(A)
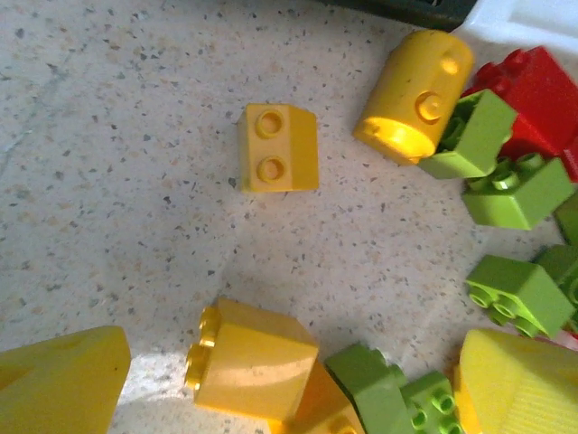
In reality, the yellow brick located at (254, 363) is 48 millimeters wide.
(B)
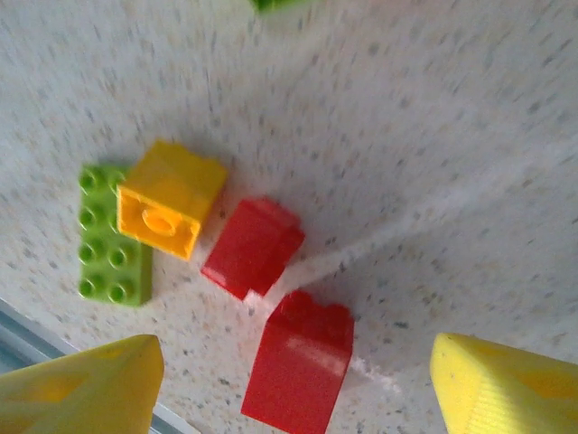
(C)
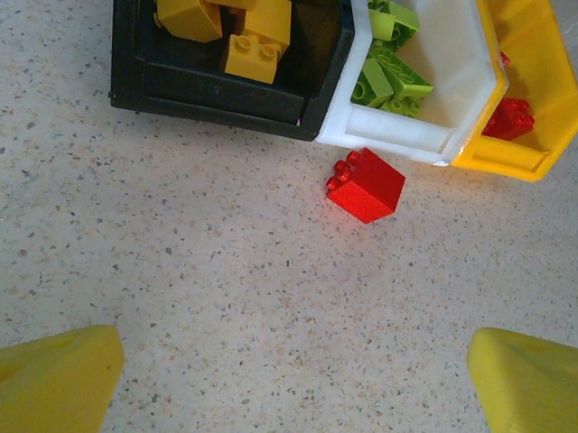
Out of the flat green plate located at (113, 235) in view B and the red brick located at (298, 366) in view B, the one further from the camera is the flat green plate.
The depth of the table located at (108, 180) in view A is 140 millimeters.
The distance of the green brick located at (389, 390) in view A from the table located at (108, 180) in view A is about 142 millimeters.
